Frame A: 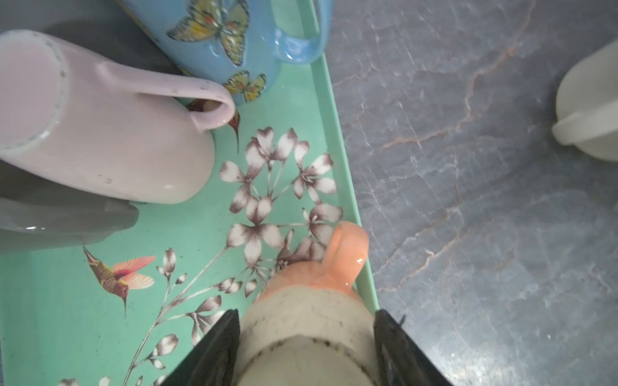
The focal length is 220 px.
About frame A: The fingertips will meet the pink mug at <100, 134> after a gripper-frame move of 4 inches left, 3 inches up and 2 inches forward.
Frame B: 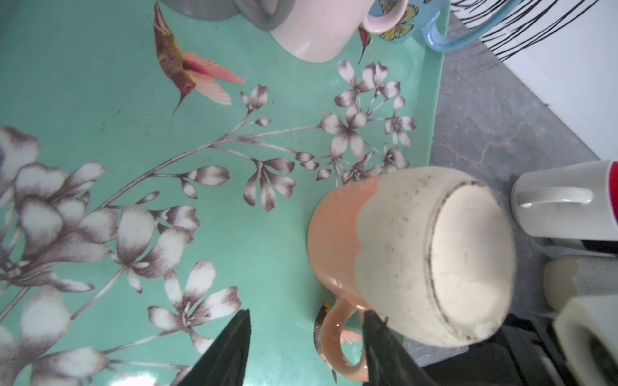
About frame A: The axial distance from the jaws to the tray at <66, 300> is 3 inches.
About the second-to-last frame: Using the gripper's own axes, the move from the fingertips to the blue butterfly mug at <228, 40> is 2 inches left, 4 inches up and 4 inches forward.
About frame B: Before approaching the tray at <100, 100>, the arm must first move 5 inches left and 3 inches up.
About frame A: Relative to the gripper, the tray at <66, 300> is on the left.
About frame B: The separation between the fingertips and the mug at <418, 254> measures 2 inches.
